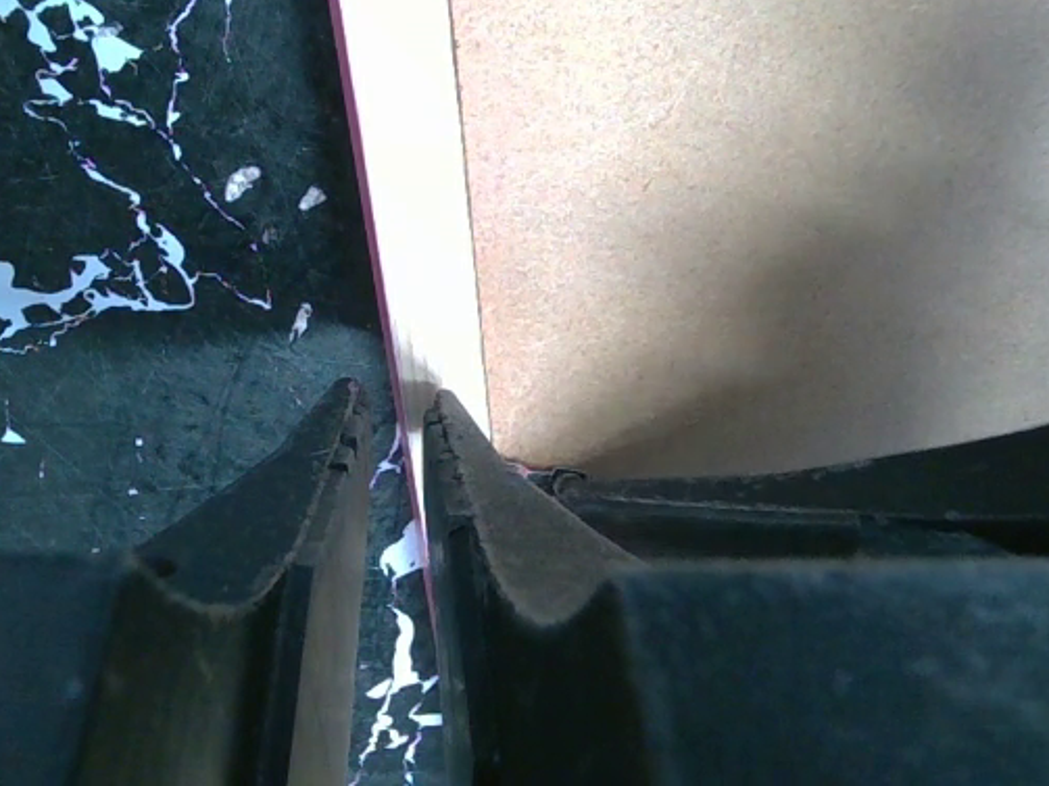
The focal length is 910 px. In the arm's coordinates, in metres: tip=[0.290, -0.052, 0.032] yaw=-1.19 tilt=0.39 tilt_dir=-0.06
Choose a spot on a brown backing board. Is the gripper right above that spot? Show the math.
Brown backing board: pixel (887, 78)
Spot straight below the gripper: (381, 360)
Offset right in the image ≈ 0.084 m
Offset up in the image ≈ 0.048 m
Image right, in the arm's axes = (cos(yaw), sin(yaw)) = (cos(-1.19), sin(-1.19)) = (0.372, -0.928)
Image up, in the arm's axes = (-sin(yaw), cos(yaw)) = (0.928, 0.372)
Move = offset right · image right + offset up · image up = 0.084 · (0.372, -0.928) + 0.048 · (0.928, 0.372) = (0.076, -0.060) m
Target = tip + move = (0.290, -0.052) + (0.076, -0.060) = (0.366, -0.112) m
Distance to move = √(0.076² + (-0.060)²) = 0.097 m
Lined up (within 0.02 m)? 0.097 ≥ 0.02, so no
